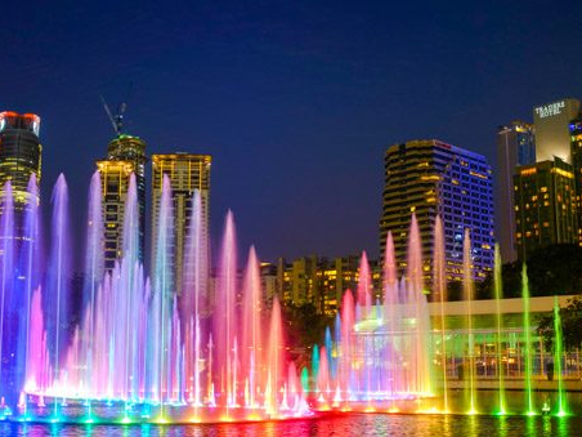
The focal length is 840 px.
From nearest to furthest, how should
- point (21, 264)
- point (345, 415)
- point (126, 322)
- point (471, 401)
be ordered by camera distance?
point (345, 415) → point (471, 401) → point (126, 322) → point (21, 264)

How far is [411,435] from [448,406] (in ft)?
36.3

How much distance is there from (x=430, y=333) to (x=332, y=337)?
60.0ft

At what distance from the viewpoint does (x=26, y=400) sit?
1122 inches

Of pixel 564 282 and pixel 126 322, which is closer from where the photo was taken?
pixel 126 322

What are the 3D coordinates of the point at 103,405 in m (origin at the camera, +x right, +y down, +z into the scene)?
(-6.00, 5.98, 26.74)

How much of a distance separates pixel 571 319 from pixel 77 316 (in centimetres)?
4064

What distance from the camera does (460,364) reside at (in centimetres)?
5169

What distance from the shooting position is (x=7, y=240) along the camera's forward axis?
3197 cm

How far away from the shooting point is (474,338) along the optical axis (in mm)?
51912

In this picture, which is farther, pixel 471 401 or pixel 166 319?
pixel 166 319

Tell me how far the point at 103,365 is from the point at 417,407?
16.5 metres

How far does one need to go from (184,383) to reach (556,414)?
2132cm

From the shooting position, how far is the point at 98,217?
39229mm

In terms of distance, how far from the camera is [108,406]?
26.0 metres

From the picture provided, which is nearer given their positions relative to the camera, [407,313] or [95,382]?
[95,382]

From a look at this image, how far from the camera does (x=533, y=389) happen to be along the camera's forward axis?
141ft

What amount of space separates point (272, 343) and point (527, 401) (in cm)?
1049

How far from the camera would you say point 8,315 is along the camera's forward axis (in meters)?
48.9

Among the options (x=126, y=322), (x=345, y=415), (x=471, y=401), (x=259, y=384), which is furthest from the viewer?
(x=259, y=384)

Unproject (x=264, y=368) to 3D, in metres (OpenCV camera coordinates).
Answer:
(-2.02, 11.40, 64.26)

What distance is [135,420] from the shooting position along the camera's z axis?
20385 millimetres

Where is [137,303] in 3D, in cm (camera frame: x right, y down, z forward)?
(-699, 386, 3797)
